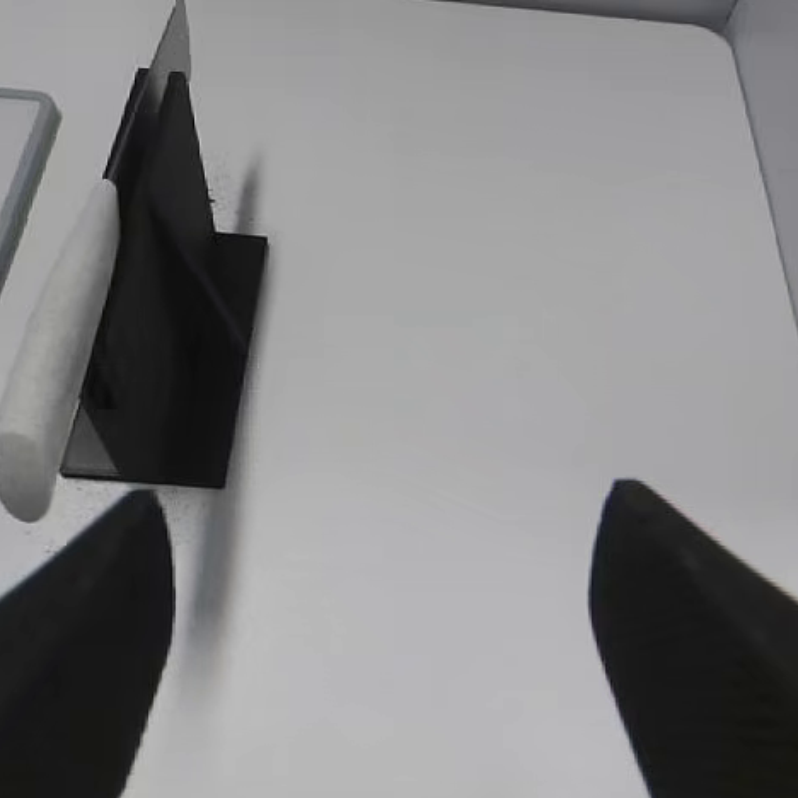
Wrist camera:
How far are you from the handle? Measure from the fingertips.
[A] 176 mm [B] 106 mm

A

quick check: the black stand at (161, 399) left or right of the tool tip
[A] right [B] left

B

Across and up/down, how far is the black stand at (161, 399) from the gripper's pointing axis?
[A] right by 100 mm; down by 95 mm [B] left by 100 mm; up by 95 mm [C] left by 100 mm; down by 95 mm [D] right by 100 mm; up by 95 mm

C

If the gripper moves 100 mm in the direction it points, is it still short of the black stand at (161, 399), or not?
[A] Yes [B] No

A

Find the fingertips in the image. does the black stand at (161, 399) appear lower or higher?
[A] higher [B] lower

A

